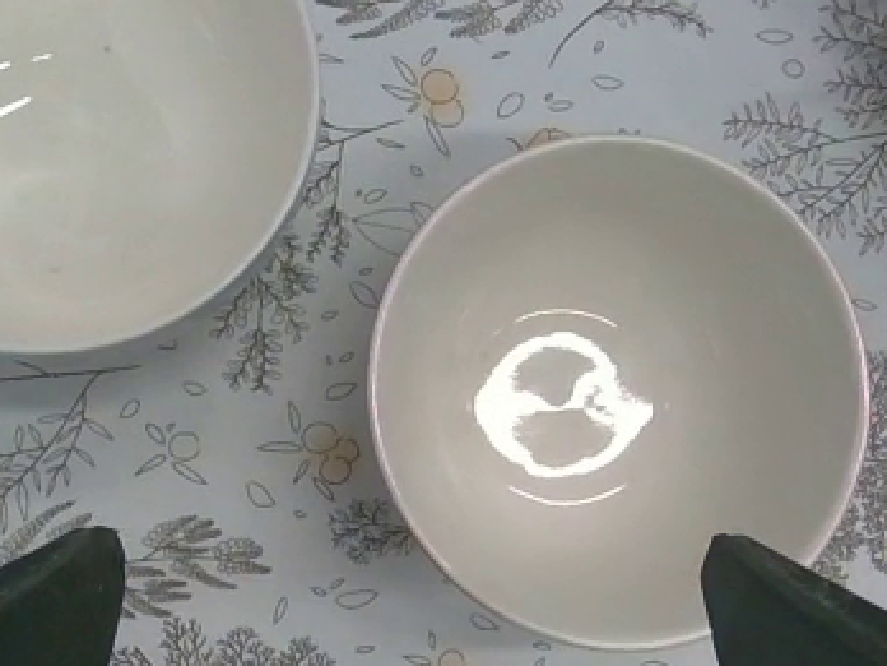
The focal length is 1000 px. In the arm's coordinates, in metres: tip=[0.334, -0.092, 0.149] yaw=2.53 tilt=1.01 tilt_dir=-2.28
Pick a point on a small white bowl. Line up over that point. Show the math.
Small white bowl: at (36, 49)
Going straight down, the gripper lands at: (346, 556)
Error right in the picture ~ -0.082 m
Error up in the picture ~ 0.128 m
Picture right, in the arm's axes = (cos(yaw), sin(yaw)) = (cos(2.53), sin(2.53)) = (-0.819, 0.574)
Picture up, in the arm's axes = (-sin(yaw), cos(yaw)) = (-0.574, -0.819)
Move = error right * picture right + error up * picture up = -0.082 * (-0.819, 0.574) + 0.128 * (-0.574, -0.819) = (-0.006, -0.152) m
New position = tip + move = (0.334, -0.092) + (-0.006, -0.152) = (0.328, -0.244) m
Length of the move = sqrt((-0.006)**2 + (-0.152)**2) = 0.152 m
Lined up before the move (within 0.02 m)? 0.152 >= 0.02, so no
